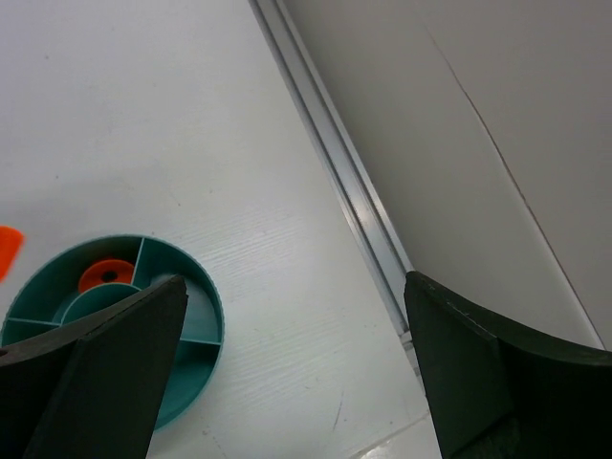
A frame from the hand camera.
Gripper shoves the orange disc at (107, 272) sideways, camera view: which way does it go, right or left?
left

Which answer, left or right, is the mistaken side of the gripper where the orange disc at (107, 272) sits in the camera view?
right

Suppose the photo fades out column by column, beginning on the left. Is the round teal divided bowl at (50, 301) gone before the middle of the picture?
yes

